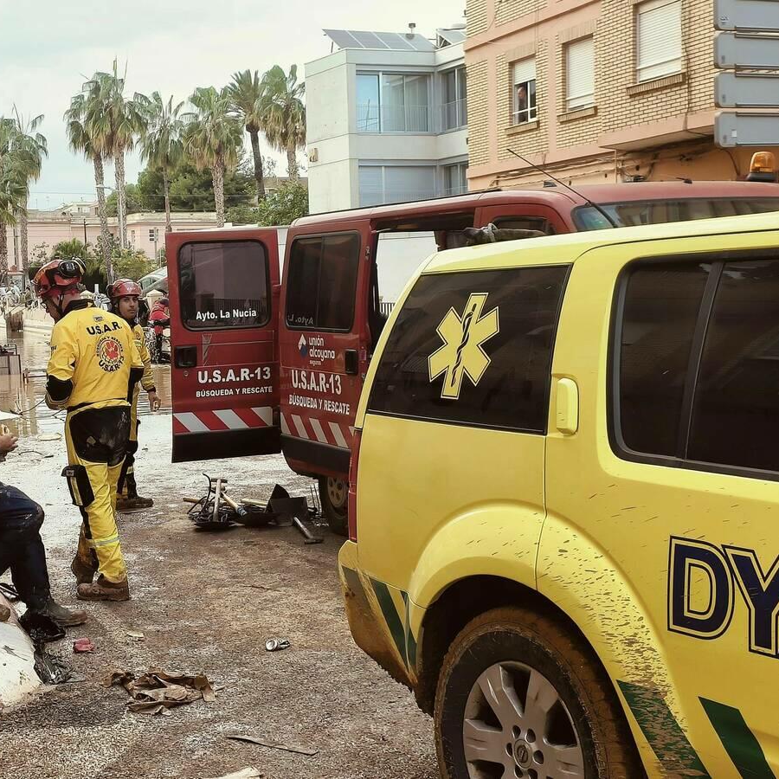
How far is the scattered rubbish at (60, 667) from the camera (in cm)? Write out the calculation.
Edge pixels: (34, 648), (80, 680)
Physical size ≈ 26.3 cm
Apparent size = √((80 - 34)² + (680 - 648)²) = 56 px
Focal length ≈ 1130 px
Depth = focal length × physical size / apparent size = 1130 × 26.3 / 56 = 530.7 cm
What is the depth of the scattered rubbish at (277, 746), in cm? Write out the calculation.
Edge pixels: (225, 735), (316, 754)
Physical size ≈ 36.1 cm
Apparent size = √((316 - 225)² + (754 - 735)²) = 93 px
Depth = focal length × physical size / apparent size = 1130 × 36.1 / 93 = 438.6 cm
